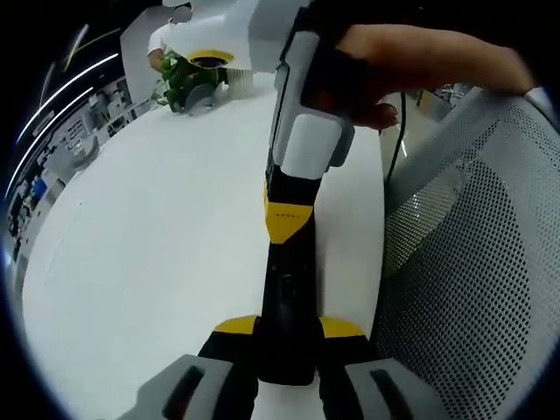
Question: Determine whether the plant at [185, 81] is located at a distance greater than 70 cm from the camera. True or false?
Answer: false

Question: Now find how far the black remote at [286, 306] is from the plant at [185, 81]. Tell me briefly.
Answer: Looks like 64.2 cm.

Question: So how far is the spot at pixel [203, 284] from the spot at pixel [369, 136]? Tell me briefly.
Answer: About 33.8 cm.

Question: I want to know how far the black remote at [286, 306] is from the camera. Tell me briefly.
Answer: Estimated at 10.4 cm.

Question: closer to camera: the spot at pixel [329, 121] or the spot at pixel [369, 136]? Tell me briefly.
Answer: The spot at pixel [329, 121] is in front.

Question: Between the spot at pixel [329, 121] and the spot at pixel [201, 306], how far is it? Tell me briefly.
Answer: About 15.0 cm, straight-line.

